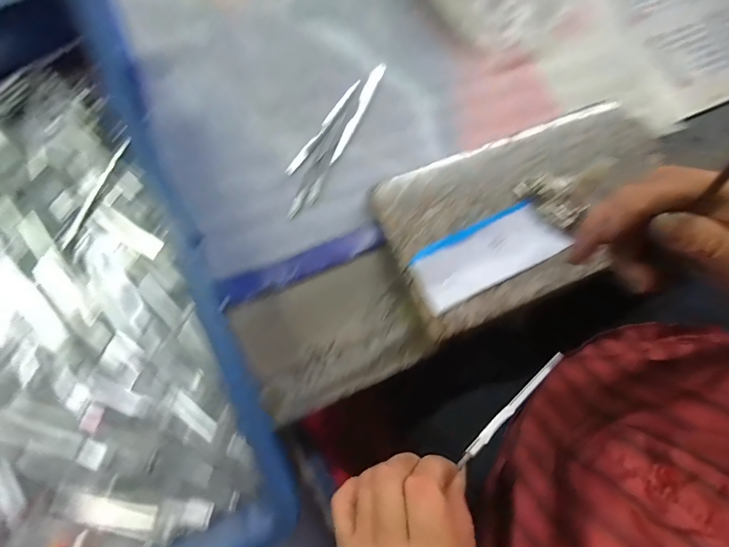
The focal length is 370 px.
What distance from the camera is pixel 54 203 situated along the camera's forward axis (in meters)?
0.293

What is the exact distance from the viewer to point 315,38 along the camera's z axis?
360mm

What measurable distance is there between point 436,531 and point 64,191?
359 millimetres

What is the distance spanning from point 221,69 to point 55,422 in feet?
1.065

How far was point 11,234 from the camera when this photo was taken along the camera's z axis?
11.13 inches

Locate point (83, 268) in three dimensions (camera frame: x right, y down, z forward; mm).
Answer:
(-215, -4, 282)

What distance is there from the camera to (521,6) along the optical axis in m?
0.346

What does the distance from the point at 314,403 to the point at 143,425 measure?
123 mm

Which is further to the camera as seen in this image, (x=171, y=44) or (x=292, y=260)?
(x=171, y=44)

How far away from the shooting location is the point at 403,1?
360 mm

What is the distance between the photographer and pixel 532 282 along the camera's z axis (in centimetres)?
28.4

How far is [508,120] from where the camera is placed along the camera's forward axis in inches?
13.34

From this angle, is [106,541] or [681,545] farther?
[106,541]

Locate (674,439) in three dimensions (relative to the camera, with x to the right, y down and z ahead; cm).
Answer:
(20.0, 10.7, 23.8)

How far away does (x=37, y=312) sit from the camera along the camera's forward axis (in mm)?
270

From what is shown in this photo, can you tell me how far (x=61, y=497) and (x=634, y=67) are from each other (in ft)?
1.998

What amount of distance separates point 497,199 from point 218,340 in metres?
0.251

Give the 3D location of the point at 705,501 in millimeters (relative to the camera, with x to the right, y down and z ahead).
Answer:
(187, 125, 201)

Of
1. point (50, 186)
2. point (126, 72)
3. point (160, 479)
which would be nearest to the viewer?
point (160, 479)

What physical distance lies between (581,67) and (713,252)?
0.844ft

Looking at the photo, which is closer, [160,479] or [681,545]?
[681,545]

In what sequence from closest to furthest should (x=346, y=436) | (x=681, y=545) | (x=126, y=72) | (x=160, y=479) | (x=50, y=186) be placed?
(x=681, y=545) → (x=160, y=479) → (x=50, y=186) → (x=126, y=72) → (x=346, y=436)

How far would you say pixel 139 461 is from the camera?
26.1 cm
